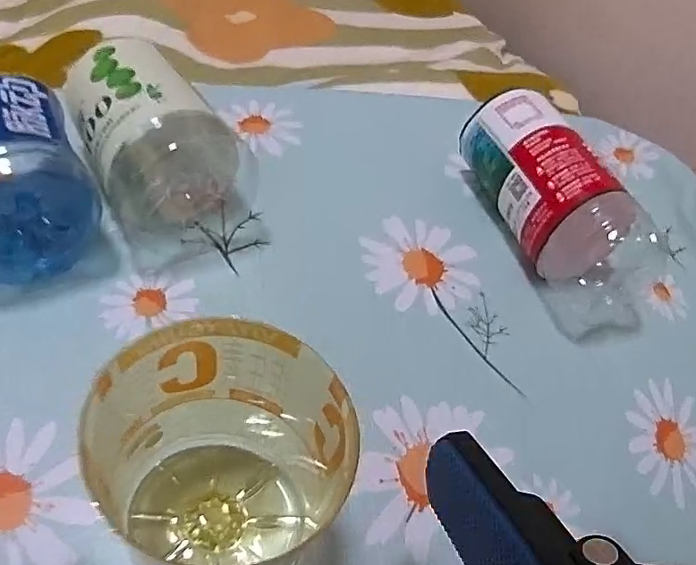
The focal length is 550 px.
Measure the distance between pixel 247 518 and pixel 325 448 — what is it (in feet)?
0.161

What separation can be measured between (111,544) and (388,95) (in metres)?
0.322

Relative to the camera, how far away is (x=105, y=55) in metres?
0.233

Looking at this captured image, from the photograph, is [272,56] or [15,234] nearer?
[15,234]

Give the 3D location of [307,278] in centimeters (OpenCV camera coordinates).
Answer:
(-1.8, -0.2, 24.6)

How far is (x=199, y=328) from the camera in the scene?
12.9 centimetres

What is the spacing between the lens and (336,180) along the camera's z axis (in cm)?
29.4

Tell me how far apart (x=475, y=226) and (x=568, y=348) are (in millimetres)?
83

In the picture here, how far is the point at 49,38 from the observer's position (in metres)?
0.661

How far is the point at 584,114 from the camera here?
2.996 ft

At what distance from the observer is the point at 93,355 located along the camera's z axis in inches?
7.72

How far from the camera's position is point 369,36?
32.19 inches

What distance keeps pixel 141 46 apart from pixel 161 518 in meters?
0.220

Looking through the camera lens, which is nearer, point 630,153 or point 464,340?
point 464,340

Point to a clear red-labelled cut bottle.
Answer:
(559, 189)

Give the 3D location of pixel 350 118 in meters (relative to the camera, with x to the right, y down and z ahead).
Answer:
(0.004, -0.102, 0.338)

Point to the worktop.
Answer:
(653,534)

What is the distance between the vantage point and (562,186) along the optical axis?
24.8cm

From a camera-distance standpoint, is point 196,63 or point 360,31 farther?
point 360,31
